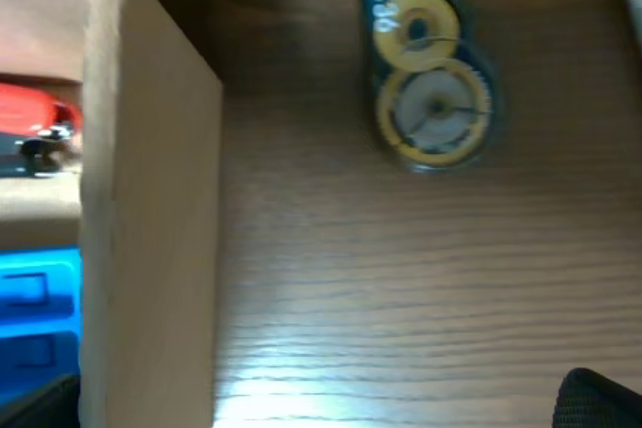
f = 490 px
If the goal is to get the box seen at (104,37) nearer the photo's vertical midline, should I tap its left or right side? -> left
Which side edge of the image is the box seen at (104,37) close to, left or right? -> left
